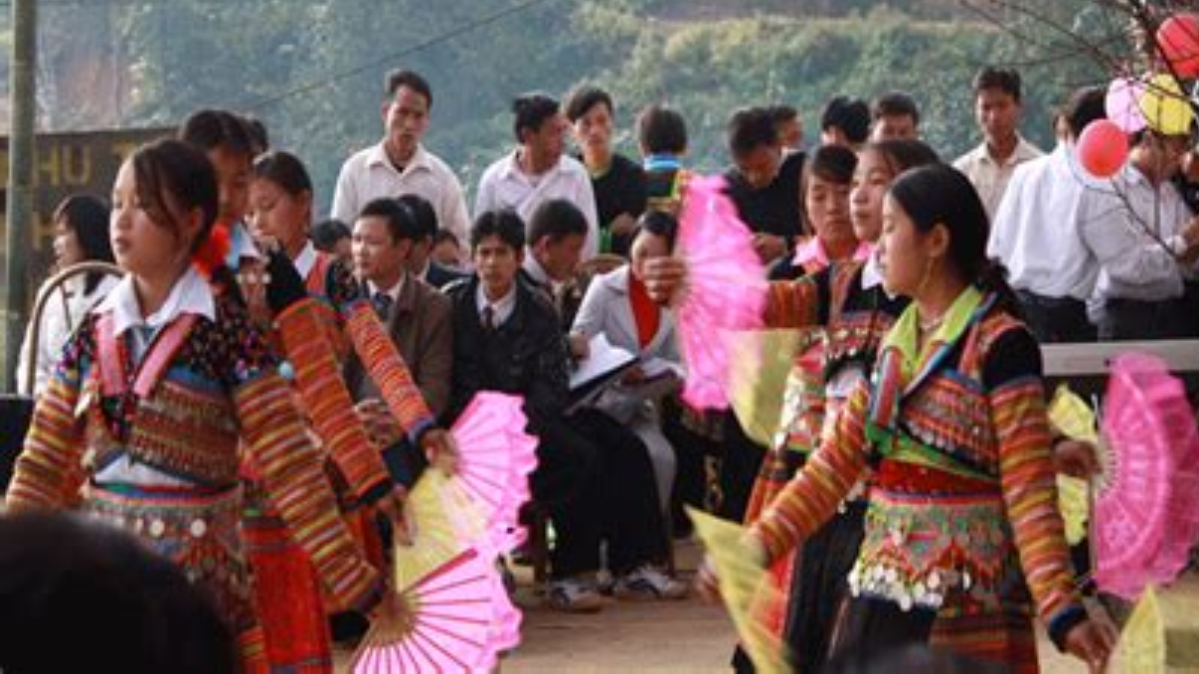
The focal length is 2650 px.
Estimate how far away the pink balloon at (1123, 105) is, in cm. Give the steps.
Edges: (1129, 78), (1129, 134)
Actual span ~ 17.4 cm
Span in the image = 134 - 78 = 56 px
Distance = focal length * actual span / span in the image = 2650 * 17.4 / 56 = 823.4 cm
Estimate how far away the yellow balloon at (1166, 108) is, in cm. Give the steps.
Edges: (1166, 73), (1166, 135)
Actual span ~ 17.5 cm
Span in the image = 135 - 73 = 62 px
Distance = focal length * actual span / span in the image = 2650 * 17.5 / 62 = 748.0 cm
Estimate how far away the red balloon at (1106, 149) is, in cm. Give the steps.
Edges: (1102, 119), (1102, 180)
Actual span ~ 19.0 cm
Span in the image = 180 - 119 = 61 px
Distance = focal length * actual span / span in the image = 2650 * 19.0 / 61 = 825.4 cm
